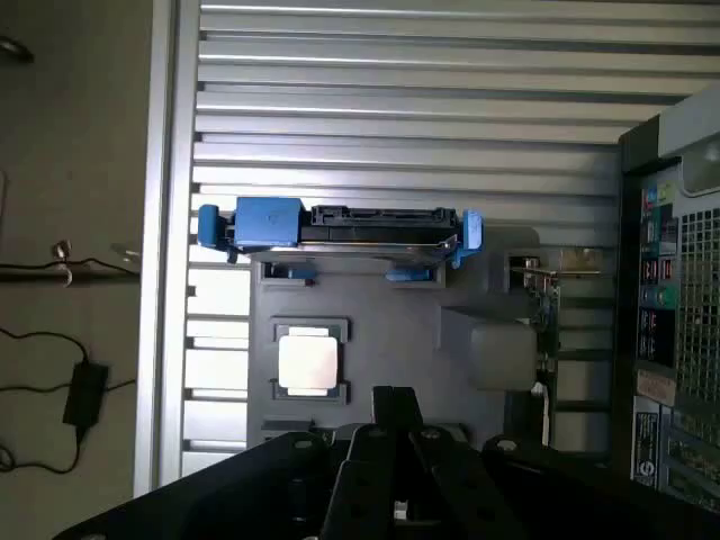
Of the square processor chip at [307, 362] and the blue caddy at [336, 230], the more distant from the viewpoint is the square processor chip.
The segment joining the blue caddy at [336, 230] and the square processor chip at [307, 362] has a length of six inches.
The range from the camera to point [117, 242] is forty-seven inches.
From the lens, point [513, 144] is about thirteen inches away.
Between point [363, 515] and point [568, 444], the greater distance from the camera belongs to point [568, 444].
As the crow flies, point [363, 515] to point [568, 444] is thirteen inches.
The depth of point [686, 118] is ten inches.
